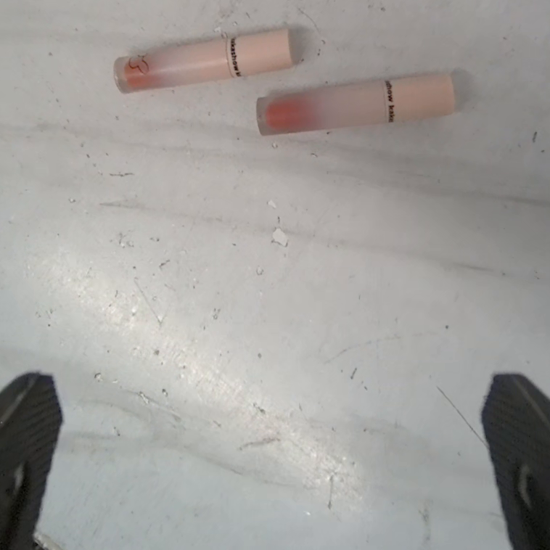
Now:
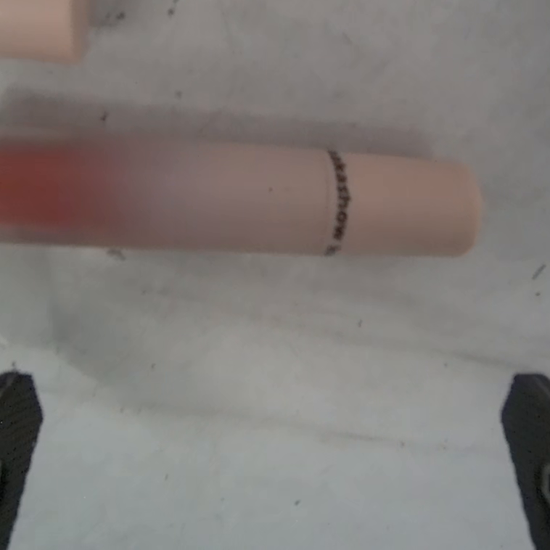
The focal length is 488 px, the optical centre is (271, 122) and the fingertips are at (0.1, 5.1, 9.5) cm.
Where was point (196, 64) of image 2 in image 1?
[331, 68]
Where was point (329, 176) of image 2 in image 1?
[384, 90]
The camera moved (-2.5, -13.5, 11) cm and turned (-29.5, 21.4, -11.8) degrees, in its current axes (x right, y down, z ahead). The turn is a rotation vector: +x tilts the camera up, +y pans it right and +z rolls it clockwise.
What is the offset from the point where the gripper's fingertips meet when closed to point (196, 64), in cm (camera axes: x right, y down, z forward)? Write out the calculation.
In image 1: (331, 68)
Lens distortion: small
Corrected for the turn = (331, 68) rotated by (29.5, -21.4, 11.8) degrees = (179, -240)
Disparity in y = -240 - 64 = -304 px
Pixels from centre = -240 - 122 = -362 px
Depth = (focal length * move down - pixels from centre * move ahead) / disparity = (488 * (-13.5) - (-362) * 11) / (-304) = (-6588 - (-3982)) / (-304) = -2606 / (-304) = 8.6 cm
Right of the camera = (x - centre x) * depth / focal length = (196 - 271) * 8.6 / 488 = -1.3 cm
Down from the camera = (y - centre y) * depth / focal length = (64 - 122) * 8.6 / 488 = -1.0 cm
Offset = (right, down, depth) - fingertips = (-1.3, -1.0, 8.6) - (0.1, 5.1, 9.5) = (-1.4, -6.1, -0.9) cm
Between the fingers? no
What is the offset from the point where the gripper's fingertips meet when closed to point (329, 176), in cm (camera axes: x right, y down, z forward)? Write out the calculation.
In image 1: (384, 90)
Lens distortion: small
Corrected for the turn = (384, 90) rotated by (29.5, -21.4, 11.8) degrees = (234, -186)
Disparity in y = -186 - 176 = -362 px
Pixels from centre = -186 - 122 = -308 px
Depth = (focal length * move down - pixels from centre * move ahead) / disparity = (488 * (-13.5) - (-308) * 11) / (-362) = (-6588 - (-3388)) / (-362) = -3200 / (-362) = 8.8 cm
Right of the camera = (x - centre x) * depth / focal length = (329 - 271) * 8.8 / 488 = 1.0 cm
Down from the camera = (y - centre y) * depth / focal length = (176 - 122) * 8.8 / 488 = 1.0 cm
Offset = (right, down, depth) - fingertips = (1.0, 1.0, 8.8) - (0.1, 5.1, 9.5) = (0.9, -4.1, -0.7) cm
Between the fingers? no
